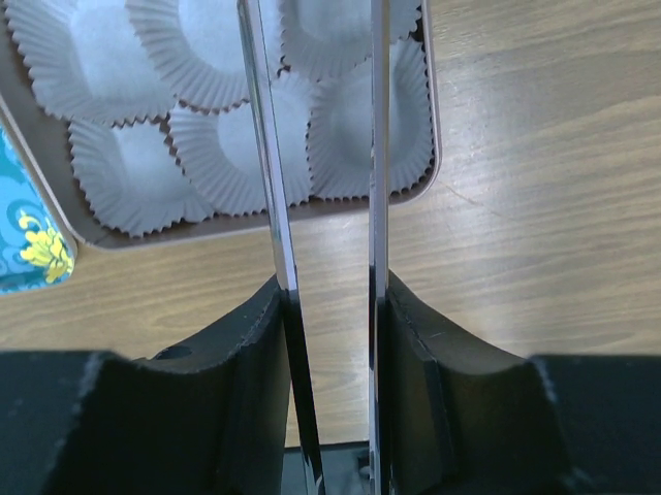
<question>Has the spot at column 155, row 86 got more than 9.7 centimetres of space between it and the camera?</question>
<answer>yes</answer>
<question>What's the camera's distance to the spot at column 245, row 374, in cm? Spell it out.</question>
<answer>seven centimetres</answer>
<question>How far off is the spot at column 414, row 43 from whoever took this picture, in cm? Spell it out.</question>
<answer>eighteen centimetres</answer>
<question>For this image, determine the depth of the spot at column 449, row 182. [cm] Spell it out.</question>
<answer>twenty-three centimetres</answer>
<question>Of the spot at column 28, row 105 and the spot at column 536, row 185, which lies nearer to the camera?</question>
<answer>the spot at column 28, row 105</answer>
